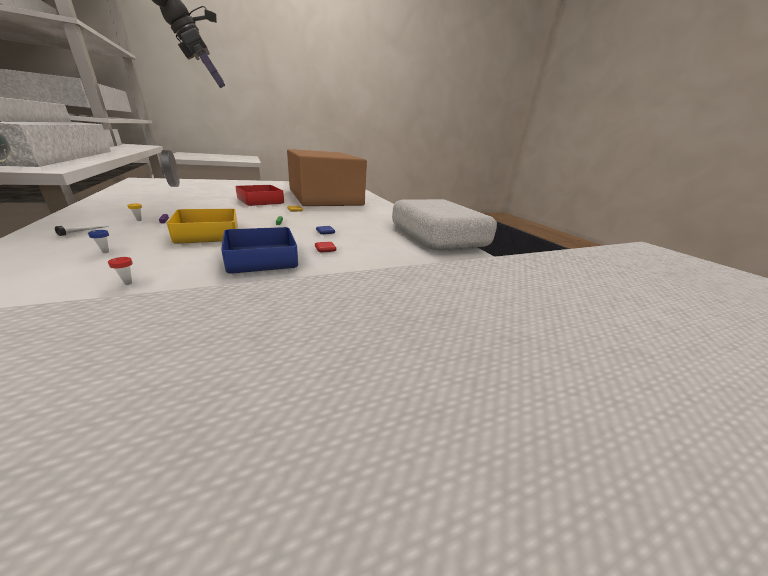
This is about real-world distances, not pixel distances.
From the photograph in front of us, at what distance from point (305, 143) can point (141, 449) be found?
158.88 inches

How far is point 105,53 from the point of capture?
2426mm

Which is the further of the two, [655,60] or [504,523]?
[655,60]

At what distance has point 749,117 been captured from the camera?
104.32 inches

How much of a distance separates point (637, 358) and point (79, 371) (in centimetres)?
20.1

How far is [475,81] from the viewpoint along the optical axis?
158.96 inches

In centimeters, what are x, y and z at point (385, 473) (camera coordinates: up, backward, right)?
(-4.5, -6.9, 0.0)

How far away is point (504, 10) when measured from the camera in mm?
3764

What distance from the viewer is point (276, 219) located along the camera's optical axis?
92.5cm

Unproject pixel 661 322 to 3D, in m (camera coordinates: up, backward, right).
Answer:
(-0.018, -0.146, 0.141)

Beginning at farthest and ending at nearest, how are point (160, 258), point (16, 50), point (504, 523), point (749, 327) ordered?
point (16, 50) → point (160, 258) → point (749, 327) → point (504, 523)

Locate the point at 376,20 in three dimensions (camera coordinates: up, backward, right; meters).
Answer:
(3.053, -3.270, -0.086)

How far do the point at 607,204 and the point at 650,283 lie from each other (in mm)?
4683

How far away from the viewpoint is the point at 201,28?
2755mm

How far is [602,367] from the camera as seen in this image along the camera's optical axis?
111mm

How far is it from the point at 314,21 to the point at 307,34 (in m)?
0.14

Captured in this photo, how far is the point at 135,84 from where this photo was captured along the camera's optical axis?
2.61 meters

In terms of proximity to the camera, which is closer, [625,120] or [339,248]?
[339,248]

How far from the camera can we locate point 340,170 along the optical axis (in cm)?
110.1

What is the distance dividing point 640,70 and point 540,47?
58.63 inches

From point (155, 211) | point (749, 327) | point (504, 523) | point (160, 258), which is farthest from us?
point (155, 211)

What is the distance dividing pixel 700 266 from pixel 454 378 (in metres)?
0.27

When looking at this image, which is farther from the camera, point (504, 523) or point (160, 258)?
point (160, 258)
